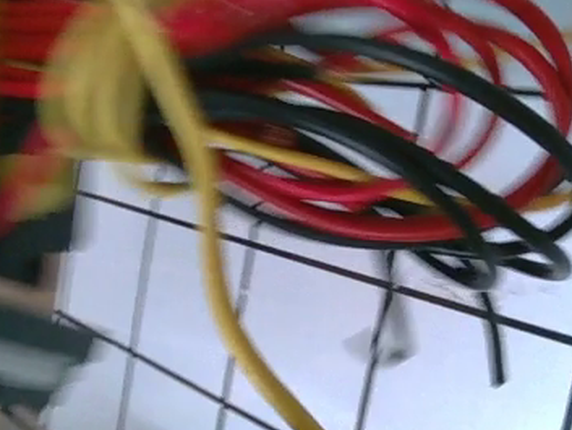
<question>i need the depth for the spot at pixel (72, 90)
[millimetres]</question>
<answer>107 mm</answer>
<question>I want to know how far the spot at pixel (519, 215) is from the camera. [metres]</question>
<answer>0.108 m</answer>
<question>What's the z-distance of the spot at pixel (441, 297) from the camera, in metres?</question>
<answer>0.298 m</answer>
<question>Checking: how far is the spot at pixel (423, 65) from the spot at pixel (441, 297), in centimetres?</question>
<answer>22.1 cm</answer>
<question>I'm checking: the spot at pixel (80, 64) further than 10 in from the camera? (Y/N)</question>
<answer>N</answer>
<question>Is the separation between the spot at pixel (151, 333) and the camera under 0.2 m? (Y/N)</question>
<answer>N</answer>
